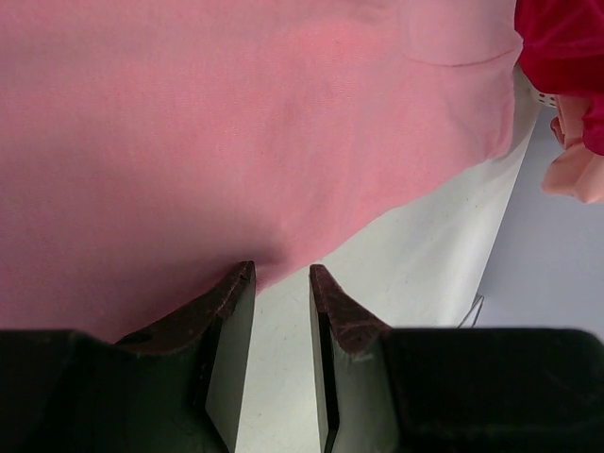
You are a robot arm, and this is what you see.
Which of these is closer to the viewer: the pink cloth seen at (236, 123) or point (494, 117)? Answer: The pink cloth seen at (236, 123), it seems.
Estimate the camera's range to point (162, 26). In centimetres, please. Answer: Estimated at 9.3 centimetres.
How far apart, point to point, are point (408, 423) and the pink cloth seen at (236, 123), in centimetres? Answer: Roughly 10.8 centimetres.
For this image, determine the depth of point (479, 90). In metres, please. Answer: I'd say 0.238 metres.
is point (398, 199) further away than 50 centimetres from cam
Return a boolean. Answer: false
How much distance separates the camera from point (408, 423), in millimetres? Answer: Depth: 33 millimetres.
